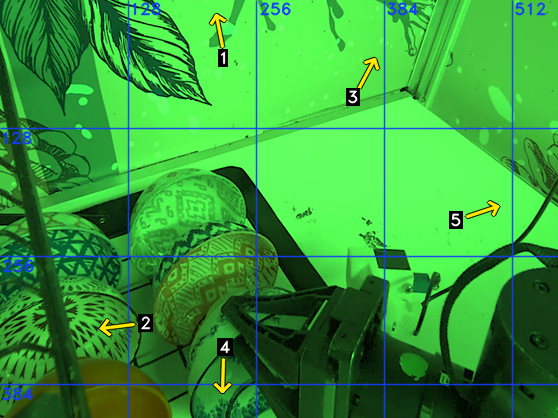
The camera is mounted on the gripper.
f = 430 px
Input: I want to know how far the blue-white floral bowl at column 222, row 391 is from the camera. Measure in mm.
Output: 314
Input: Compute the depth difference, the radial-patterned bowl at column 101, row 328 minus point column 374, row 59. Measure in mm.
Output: -393
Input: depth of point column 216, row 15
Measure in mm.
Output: 519
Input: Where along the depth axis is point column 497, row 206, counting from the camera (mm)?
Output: 594
